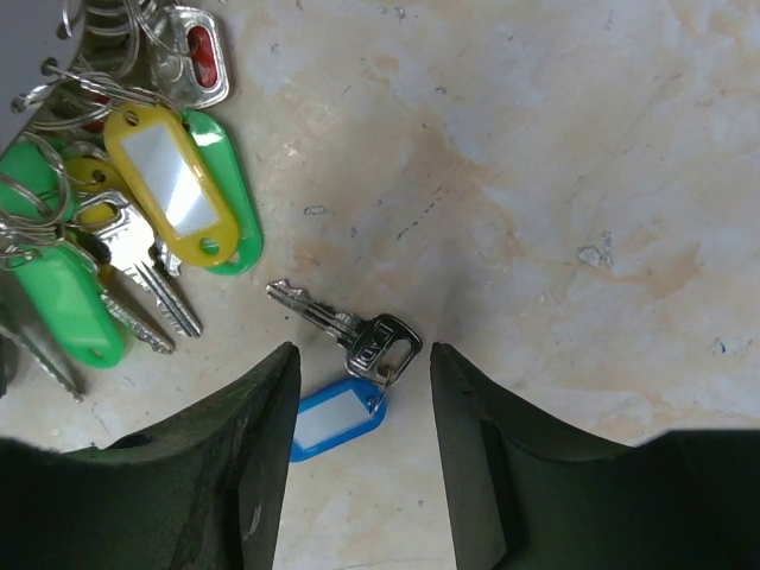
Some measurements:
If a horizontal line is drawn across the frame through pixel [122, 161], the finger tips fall below it.
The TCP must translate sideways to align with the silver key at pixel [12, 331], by 11.4 centimetres left.
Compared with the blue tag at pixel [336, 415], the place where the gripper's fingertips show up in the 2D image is higher.
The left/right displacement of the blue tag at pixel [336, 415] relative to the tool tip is 1.2 centimetres left.
